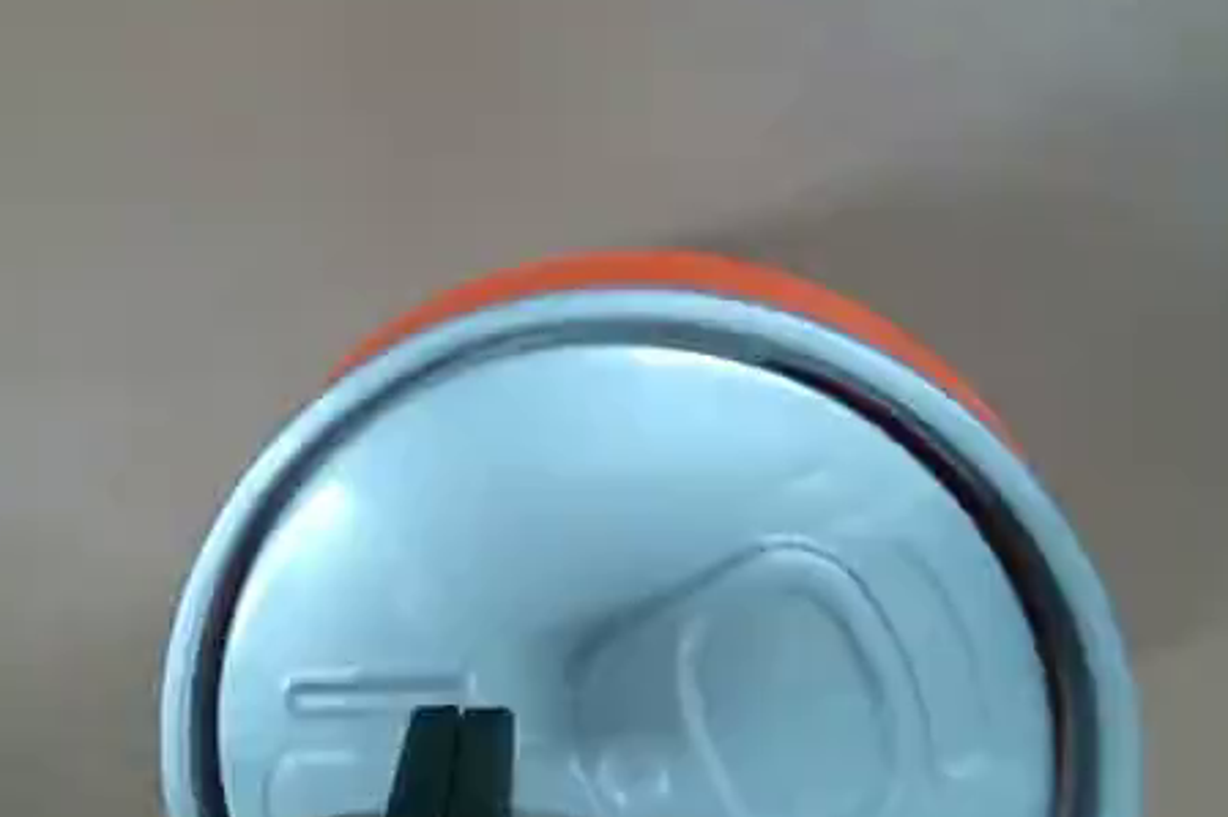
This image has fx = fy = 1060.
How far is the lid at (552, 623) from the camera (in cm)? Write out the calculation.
True span ≈ 13.2 cm
Edge pixels: (245, 577), (1048, 698)
Apparent span = √((1048 − 245)² + (698 − 577)²) = 812 px
Distance = focal length × true span / apparent span = 1060 × 13.2 / 812 = 17.2 cm
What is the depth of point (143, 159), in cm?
39.0
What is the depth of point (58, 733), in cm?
41.4
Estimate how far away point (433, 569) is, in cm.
17.2
